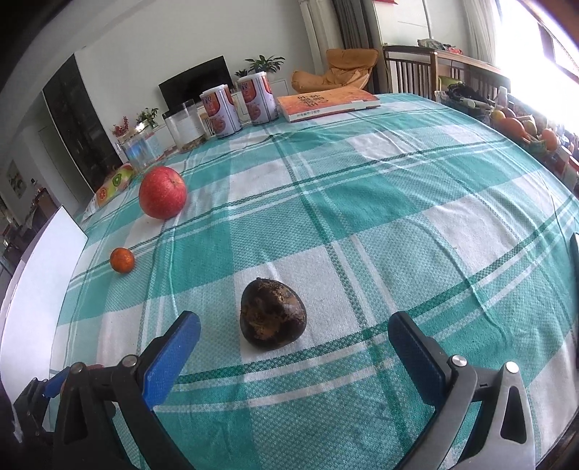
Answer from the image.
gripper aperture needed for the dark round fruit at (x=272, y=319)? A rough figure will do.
I'd estimate 4 centimetres.
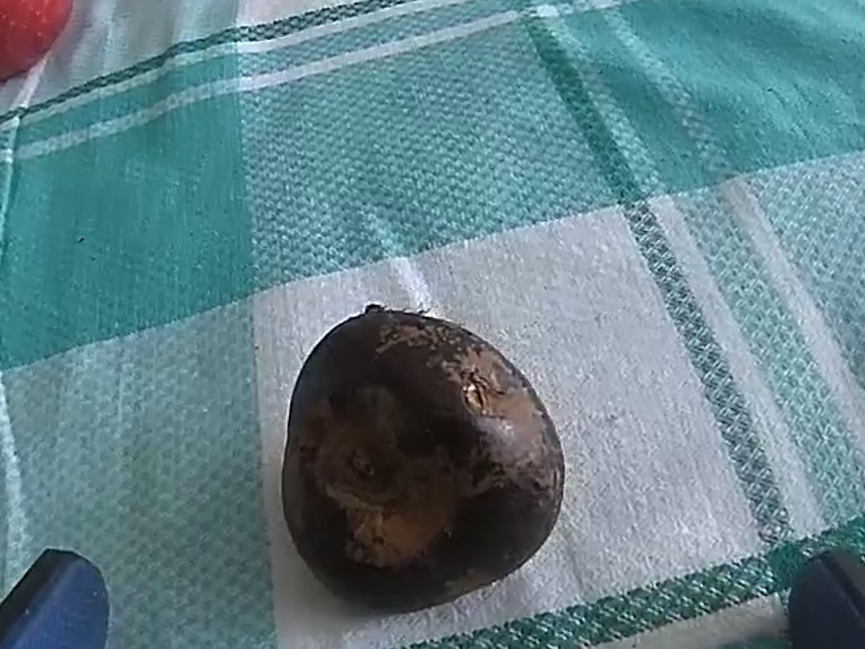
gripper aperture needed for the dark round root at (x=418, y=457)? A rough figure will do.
I'd estimate 4 centimetres.
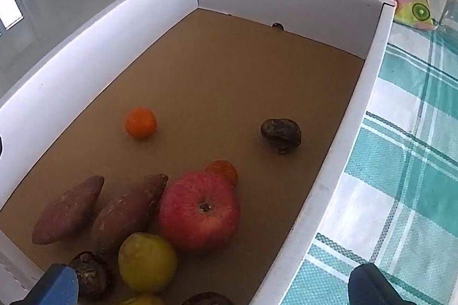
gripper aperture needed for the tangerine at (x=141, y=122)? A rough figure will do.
I'd estimate 4 centimetres.
